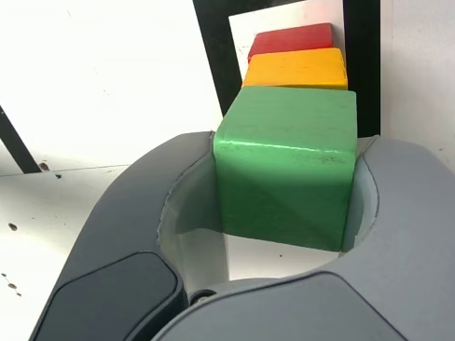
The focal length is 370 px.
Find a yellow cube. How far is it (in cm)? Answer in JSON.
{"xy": [316, 68], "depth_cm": 14.5}
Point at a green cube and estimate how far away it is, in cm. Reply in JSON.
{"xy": [285, 141], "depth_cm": 9.8}
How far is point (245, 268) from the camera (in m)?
0.332
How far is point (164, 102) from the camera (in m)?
0.246
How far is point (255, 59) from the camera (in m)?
0.166
